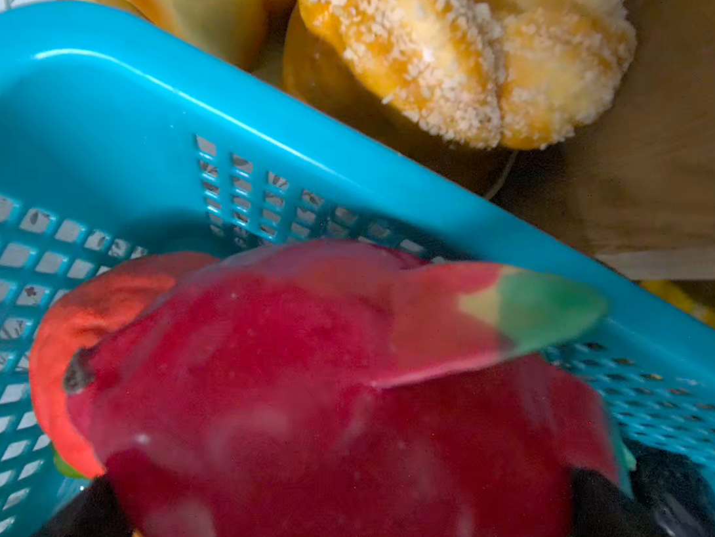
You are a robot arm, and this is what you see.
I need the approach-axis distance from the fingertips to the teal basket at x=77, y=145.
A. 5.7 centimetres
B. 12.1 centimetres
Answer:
A
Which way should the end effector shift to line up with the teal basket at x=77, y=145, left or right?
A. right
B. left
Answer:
B
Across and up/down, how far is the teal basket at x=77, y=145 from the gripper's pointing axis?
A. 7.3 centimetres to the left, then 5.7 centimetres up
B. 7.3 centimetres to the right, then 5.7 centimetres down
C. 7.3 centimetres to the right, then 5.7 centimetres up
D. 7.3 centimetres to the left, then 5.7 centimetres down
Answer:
A
